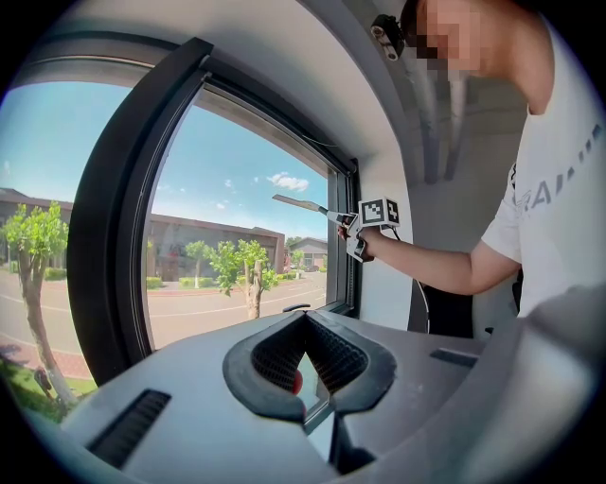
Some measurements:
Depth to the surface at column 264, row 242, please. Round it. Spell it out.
forty-seven centimetres
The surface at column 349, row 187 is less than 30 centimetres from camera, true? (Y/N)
N
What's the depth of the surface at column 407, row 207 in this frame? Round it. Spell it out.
sixty centimetres
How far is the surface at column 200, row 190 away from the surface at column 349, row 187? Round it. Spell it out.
seventy-two centimetres
